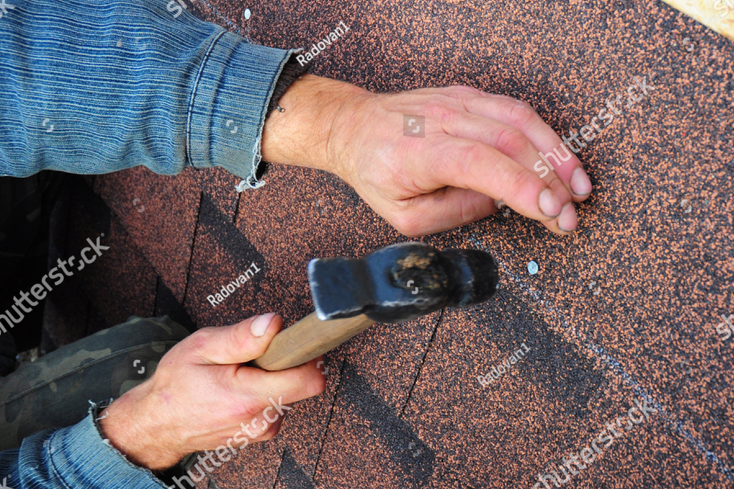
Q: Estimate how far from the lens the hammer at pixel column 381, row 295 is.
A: about 53.1 cm
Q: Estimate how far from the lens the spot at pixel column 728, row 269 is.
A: about 55.5 cm
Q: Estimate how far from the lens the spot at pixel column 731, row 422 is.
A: about 56.5 cm
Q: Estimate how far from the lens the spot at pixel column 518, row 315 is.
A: about 65.0 cm
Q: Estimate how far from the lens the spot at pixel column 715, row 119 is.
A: about 55.2 cm
